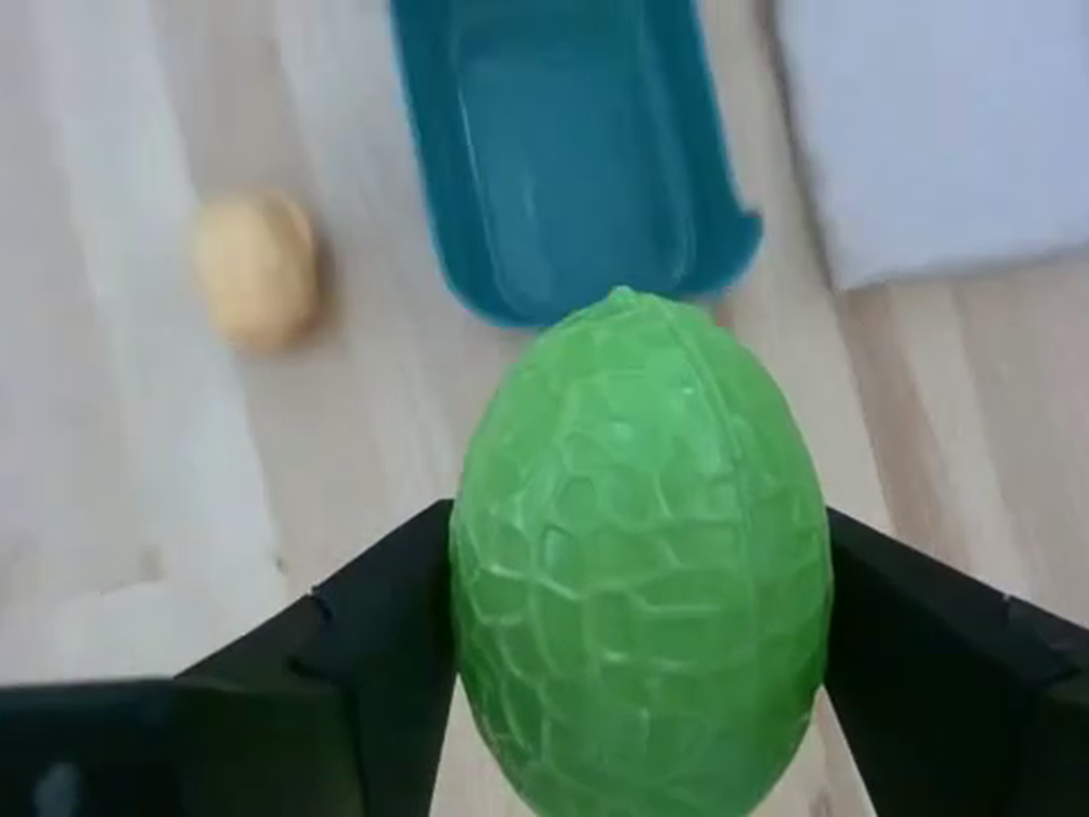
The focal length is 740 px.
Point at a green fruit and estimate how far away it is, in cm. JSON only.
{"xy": [645, 577], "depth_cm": 7.6}
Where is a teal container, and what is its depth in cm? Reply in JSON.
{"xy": [559, 87], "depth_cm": 29.0}
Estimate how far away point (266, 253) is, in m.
0.255
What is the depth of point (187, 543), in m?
0.286
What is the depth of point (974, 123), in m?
0.276
